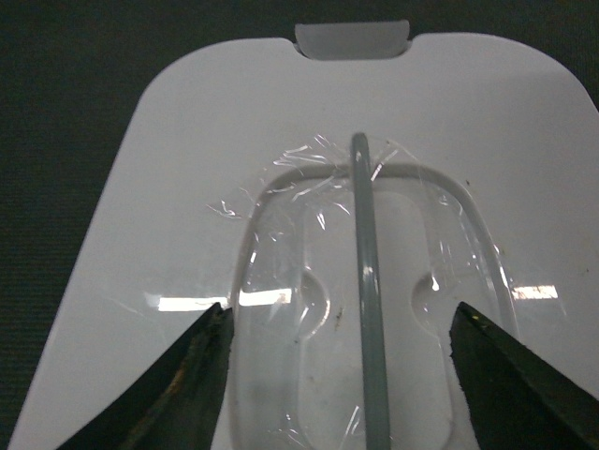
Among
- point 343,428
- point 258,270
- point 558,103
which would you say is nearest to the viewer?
point 343,428

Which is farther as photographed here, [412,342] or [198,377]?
[412,342]

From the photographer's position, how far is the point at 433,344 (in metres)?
0.124

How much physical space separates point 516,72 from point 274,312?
161 mm

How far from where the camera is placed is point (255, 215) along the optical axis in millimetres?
149

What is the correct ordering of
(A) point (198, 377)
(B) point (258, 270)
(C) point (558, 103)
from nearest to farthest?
(A) point (198, 377) < (B) point (258, 270) < (C) point (558, 103)

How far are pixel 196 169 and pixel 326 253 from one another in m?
0.068

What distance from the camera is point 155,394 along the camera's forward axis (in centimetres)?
6.7

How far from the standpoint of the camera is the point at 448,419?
11.3 centimetres

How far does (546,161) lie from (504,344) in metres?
0.108

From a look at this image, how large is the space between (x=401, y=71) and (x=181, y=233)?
0.128m

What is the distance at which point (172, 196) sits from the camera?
15.5 centimetres

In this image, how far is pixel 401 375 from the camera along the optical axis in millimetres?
119

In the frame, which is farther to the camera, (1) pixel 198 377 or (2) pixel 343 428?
(2) pixel 343 428

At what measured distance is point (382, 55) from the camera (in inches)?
7.34

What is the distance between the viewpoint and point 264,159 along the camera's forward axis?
162 millimetres

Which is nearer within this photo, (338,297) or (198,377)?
(198,377)

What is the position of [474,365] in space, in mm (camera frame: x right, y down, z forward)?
(39, 30, 87)

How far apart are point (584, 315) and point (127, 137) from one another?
7.62 inches

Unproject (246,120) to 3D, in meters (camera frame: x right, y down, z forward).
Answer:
(-0.027, -0.053, 0.173)

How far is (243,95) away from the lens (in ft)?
0.593

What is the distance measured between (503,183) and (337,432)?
0.112 metres

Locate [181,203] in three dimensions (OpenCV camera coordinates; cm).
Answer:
(-5.0, -1.3, 15.3)
